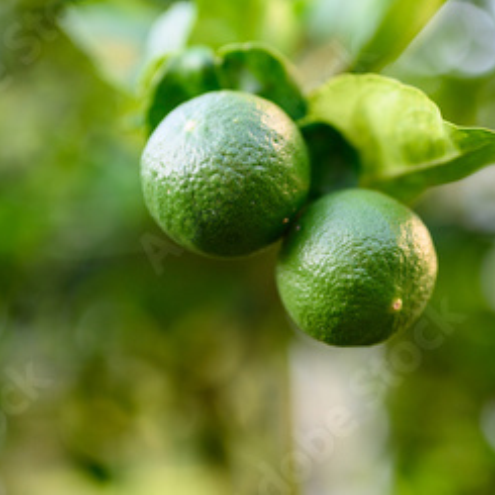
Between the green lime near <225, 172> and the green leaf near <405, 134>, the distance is 0.049 m.
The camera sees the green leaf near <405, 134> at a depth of 0.314 m.
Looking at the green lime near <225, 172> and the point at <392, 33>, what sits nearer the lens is the green lime near <225, 172>.
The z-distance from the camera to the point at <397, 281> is 0.304 m.
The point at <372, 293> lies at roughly 0.300 m from the camera.
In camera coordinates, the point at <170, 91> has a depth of 0.344 m.
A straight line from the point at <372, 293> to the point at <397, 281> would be 0.008 m long.
